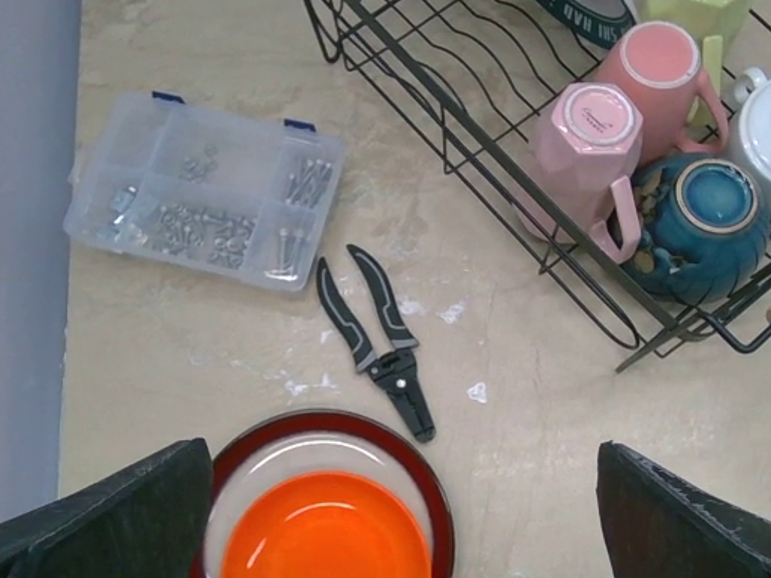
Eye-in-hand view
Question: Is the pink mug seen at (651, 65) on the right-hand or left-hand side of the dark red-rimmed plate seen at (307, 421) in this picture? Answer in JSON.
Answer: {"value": "right"}

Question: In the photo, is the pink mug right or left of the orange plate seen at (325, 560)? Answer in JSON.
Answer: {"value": "right"}

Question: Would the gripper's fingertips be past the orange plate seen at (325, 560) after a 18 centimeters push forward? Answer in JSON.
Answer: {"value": true}

